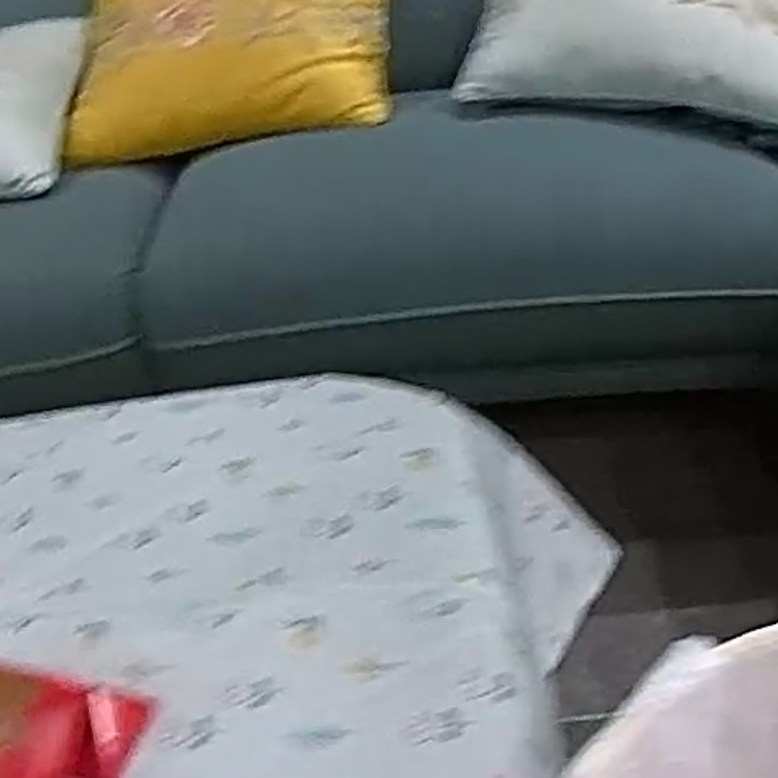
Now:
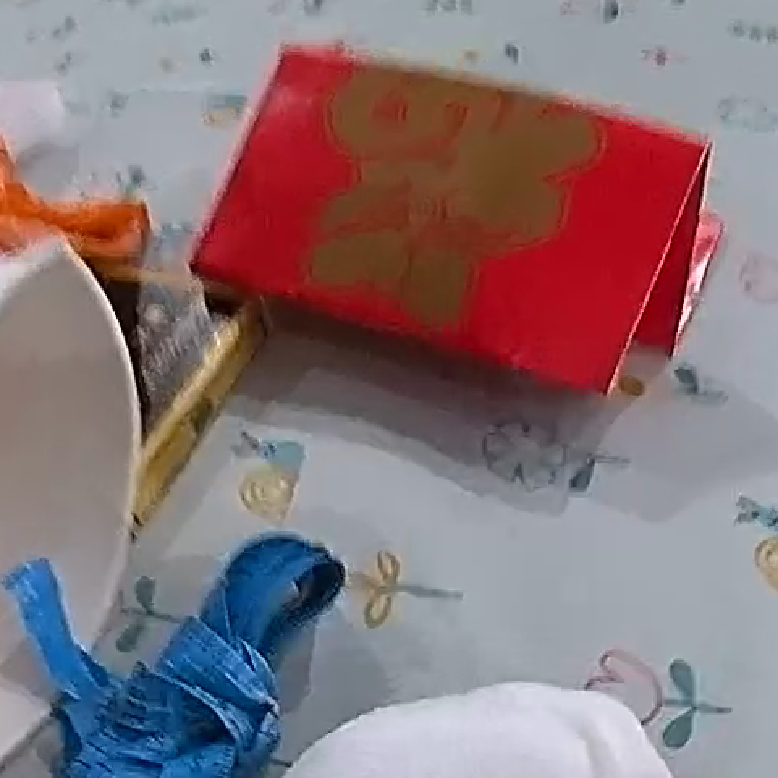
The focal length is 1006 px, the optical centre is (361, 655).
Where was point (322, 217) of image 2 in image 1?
out of view
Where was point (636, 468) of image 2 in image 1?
out of view
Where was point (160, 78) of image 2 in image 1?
out of view
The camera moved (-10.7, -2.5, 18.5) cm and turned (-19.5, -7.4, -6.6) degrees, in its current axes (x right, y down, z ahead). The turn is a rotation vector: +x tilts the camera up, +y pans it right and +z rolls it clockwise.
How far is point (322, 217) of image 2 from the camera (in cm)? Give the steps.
Same point in image 1: out of view, so can't triangulate
Estimated depth ≈ 18.0 cm
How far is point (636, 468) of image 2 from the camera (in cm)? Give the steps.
Same point in image 1: out of view, so can't triangulate
Estimated depth ≈ 18.0 cm
